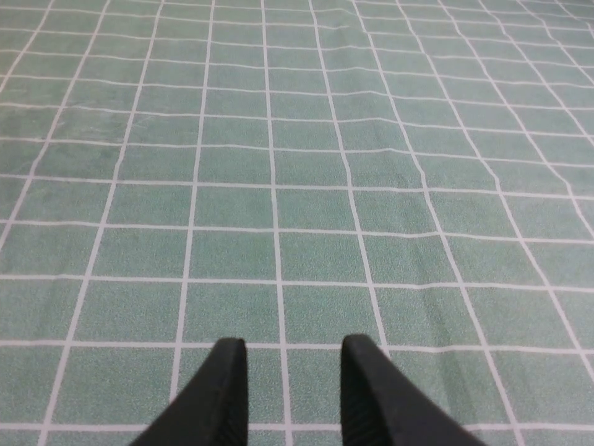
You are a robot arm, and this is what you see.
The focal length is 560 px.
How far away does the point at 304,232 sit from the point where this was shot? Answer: approximately 12.5 inches
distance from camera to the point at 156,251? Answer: approximately 11.6 inches
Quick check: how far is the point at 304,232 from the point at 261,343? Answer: approximately 3.2 inches
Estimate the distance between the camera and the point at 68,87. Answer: approximately 16.0 inches
